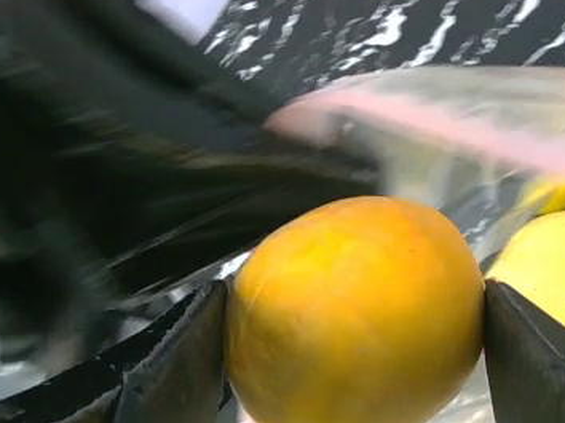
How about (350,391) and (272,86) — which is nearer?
(350,391)

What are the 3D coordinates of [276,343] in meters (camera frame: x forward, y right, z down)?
(0.126, -0.001, 0.026)

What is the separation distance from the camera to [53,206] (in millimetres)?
130

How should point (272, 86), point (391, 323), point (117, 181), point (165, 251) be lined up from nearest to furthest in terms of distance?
point (391, 323), point (117, 181), point (165, 251), point (272, 86)

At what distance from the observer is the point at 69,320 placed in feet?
0.52

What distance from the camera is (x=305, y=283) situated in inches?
4.97

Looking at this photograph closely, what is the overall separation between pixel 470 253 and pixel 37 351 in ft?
0.34

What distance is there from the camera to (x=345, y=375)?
12.2 cm

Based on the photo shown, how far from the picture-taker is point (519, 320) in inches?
4.37

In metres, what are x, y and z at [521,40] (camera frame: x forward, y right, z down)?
(0.470, 0.186, -0.134)

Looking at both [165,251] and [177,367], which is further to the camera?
[165,251]

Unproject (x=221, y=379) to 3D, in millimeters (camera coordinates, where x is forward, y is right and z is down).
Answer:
(138, -13, 36)

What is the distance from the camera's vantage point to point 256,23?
690 millimetres

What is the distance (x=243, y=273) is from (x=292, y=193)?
0.116 feet

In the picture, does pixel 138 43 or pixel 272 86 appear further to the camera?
pixel 272 86

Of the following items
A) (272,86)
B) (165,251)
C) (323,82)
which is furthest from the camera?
(272,86)

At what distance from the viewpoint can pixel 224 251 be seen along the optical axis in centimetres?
17.9

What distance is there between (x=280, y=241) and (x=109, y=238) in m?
0.04

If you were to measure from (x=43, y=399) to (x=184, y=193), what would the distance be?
78mm

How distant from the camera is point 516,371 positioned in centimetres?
11.2

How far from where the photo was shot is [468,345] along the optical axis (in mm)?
130

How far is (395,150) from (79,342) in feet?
0.31

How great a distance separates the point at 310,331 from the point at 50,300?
0.07 metres
